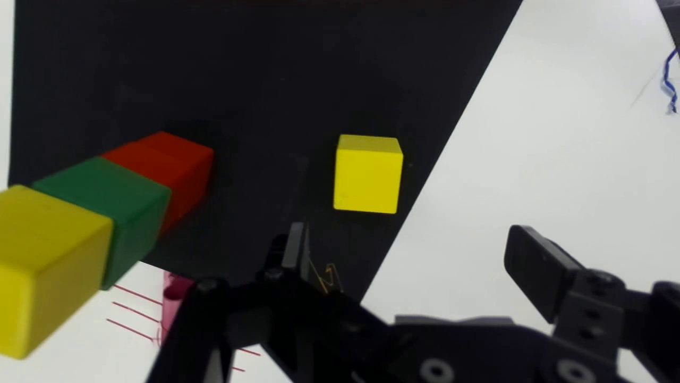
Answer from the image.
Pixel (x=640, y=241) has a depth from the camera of 36.4 cm.
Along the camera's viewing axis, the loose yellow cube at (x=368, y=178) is 29.0 cm out.
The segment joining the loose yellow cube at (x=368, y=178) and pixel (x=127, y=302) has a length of 32.7 cm.
